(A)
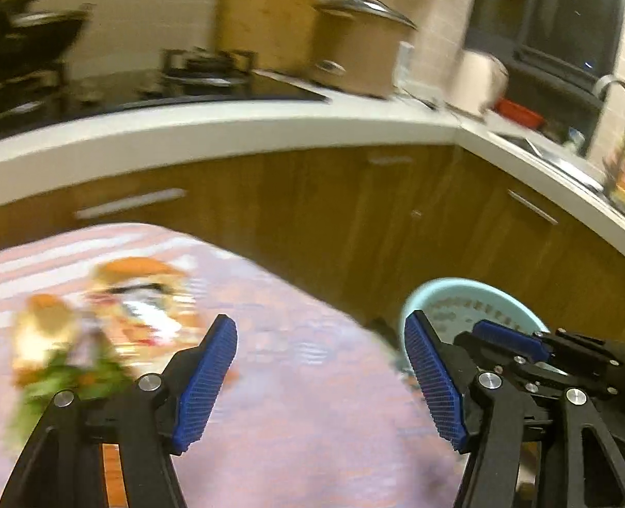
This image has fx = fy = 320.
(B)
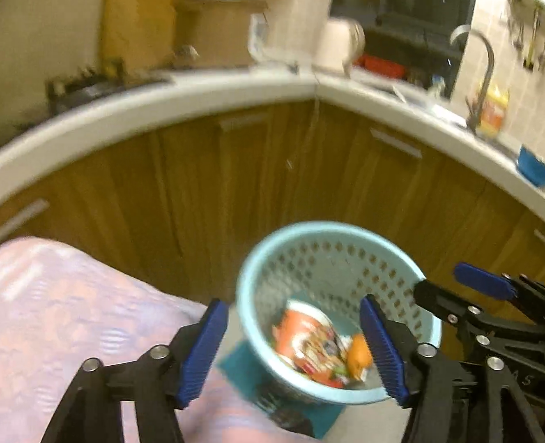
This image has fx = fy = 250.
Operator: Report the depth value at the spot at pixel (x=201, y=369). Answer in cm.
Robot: Roughly 7.7cm.
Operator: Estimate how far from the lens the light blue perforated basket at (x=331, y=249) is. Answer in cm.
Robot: Roughly 40.1cm.
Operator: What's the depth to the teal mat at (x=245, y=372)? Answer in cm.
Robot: Roughly 42.5cm.
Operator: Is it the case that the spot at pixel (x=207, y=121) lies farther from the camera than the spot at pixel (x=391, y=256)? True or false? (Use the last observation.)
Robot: True.
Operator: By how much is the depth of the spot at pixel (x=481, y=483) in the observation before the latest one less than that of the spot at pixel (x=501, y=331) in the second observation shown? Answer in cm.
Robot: 2.9cm.
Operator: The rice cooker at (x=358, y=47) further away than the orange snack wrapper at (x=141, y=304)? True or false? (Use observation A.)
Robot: True.
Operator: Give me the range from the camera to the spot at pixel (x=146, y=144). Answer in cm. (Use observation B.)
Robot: Roughly 38.0cm.
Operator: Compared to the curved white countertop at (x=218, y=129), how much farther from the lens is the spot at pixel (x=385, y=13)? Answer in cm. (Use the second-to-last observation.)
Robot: Roughly 19.6cm.
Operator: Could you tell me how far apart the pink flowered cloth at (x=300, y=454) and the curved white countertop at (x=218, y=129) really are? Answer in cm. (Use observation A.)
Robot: Roughly 35.2cm.
